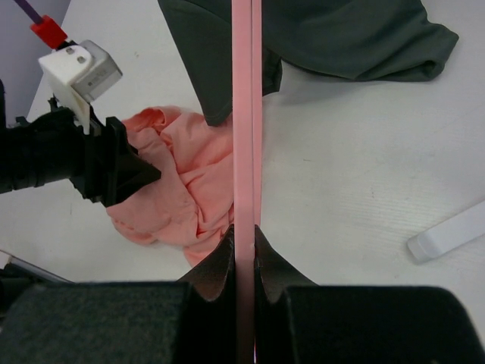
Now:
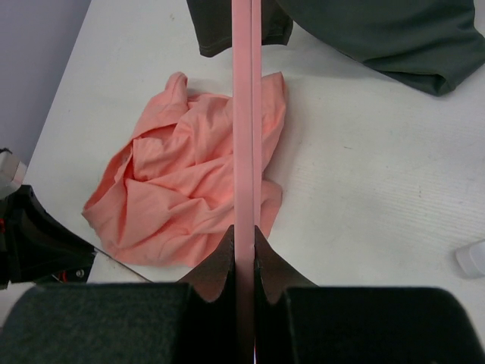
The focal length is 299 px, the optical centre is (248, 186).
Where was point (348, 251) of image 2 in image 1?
[316, 253]
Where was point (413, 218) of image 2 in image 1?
[369, 216]
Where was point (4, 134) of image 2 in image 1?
out of view
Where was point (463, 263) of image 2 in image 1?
[414, 250]
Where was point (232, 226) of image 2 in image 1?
on the gripper
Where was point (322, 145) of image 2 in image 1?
[284, 160]
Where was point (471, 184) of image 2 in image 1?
[413, 182]
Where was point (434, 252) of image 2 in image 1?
[390, 245]
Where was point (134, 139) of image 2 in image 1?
hidden
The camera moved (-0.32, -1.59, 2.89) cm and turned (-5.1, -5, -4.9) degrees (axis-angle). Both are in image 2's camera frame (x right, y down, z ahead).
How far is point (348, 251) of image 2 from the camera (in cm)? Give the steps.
Same point in image 1: (316, 253)
Lens distortion: small
Corrected for the turn = (316, 253) rotated by (5.1, 5, 4.9) degrees = (338, 233)
Parallax in y = 233 - 251 = -18 px
Pixels from centre = 233 - 186 = 47 px
Depth = (focal length * move down - pixels from centre * move ahead) / parallax = (299 * (-1.59) - 47 * 2.89) / (-18) = (-475.41 - 135.83) / (-18) = -611.24 / (-18) = 34.0 cm
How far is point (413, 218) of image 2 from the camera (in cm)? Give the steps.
Same point in image 1: (369, 216)
Lens distortion: small
Corrected for the turn = (369, 216) rotated by (5.1, 5, 4.9) degrees = (398, 202)
Parallax in y = 202 - 218 = -16 px
Pixels from centre = 202 - 186 = 16 px
Depth = (focal length * move down - pixels from centre * move ahead) / parallax = (299 * (-1.59) - 16 * 2.89) / (-16) = (-475.41 - 46.24) / (-16) = -521.65 / (-16) = 32.6 cm
